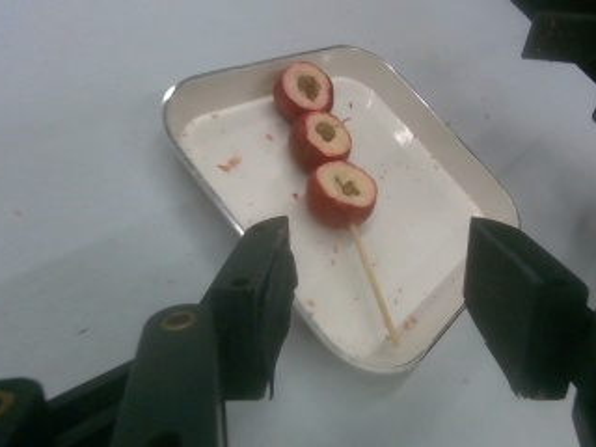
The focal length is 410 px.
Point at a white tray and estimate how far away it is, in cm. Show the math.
Position in the image: (228, 129)
Endpoints: (252, 65), (454, 317)
Size in the image = sqrt((454 - 252)^2 + (317 - 65)^2) = 323 px
Actual size ≈ 15.2 cm
Distance from the camera = focal length * actual size / size in the image = 410 * 15.2 / 323 = 19.3 cm
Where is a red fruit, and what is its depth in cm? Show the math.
Position in the image: (304, 86)
Endpoints: (275, 96), (331, 81)
Size in the image = sqrt((331 - 275)^2 + (96 - 81)^2) = 58 px
Actual size ≈ 2.9 cm
Distance from the camera = focal length * actual size / size in the image = 410 * 2.9 / 58 = 20.5 cm
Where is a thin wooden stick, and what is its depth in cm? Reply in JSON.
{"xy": [354, 228], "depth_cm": 17.8}
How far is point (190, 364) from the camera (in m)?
0.057
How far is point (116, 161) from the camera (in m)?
0.160
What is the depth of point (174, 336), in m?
0.063
